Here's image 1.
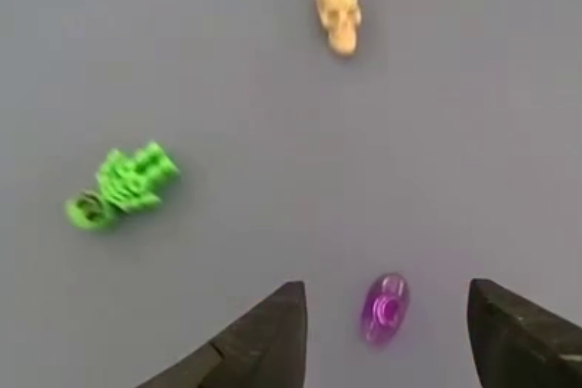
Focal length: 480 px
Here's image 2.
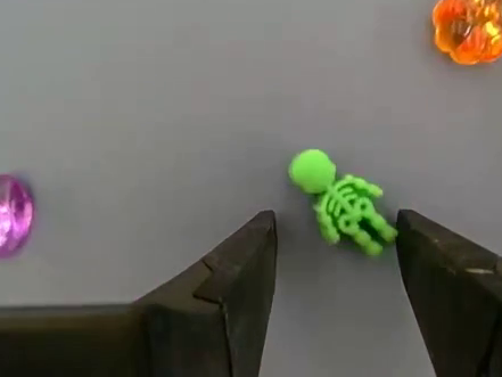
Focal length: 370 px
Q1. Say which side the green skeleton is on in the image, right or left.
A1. Right.

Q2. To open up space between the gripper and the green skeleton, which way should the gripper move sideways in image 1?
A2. Right.

